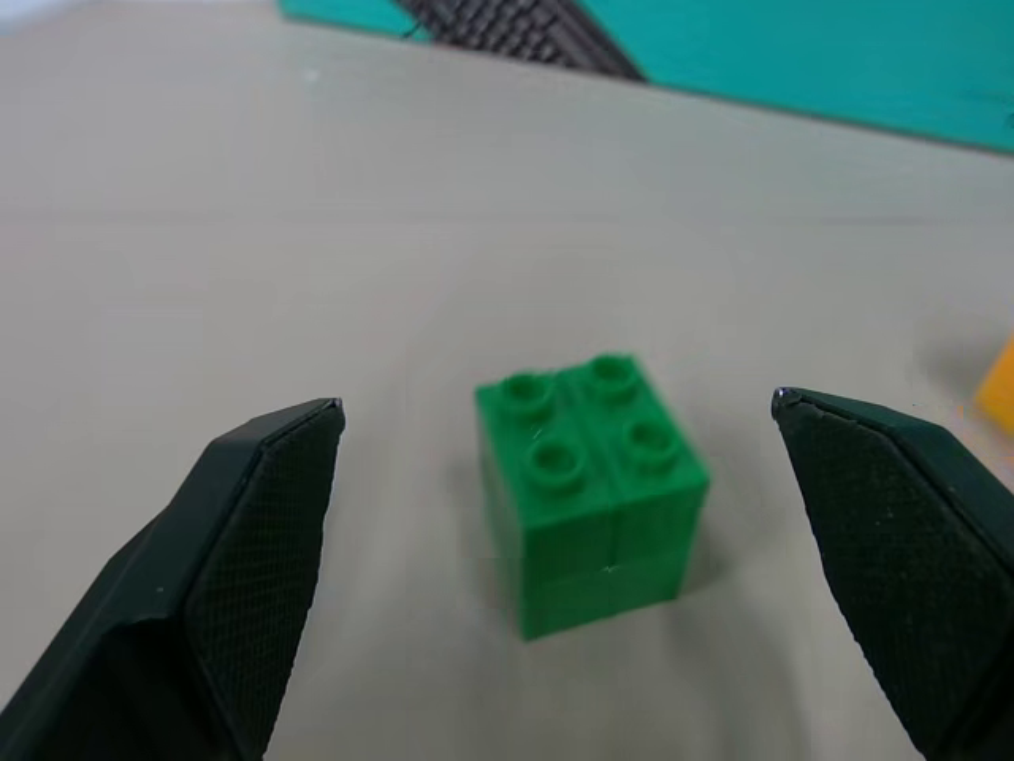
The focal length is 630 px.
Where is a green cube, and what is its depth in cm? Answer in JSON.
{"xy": [591, 487], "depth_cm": 10.1}
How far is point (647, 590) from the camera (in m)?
0.12
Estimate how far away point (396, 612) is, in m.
0.12
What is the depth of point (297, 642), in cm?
7.7
